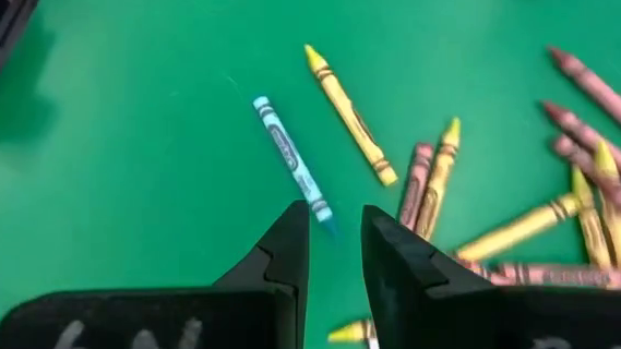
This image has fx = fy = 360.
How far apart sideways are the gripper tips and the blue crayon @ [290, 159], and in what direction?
Close to 1.7 centimeters left.
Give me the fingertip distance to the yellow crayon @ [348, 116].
10.4 centimeters away.
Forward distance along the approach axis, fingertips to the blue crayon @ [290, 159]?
9.2 centimeters from the fingertips.
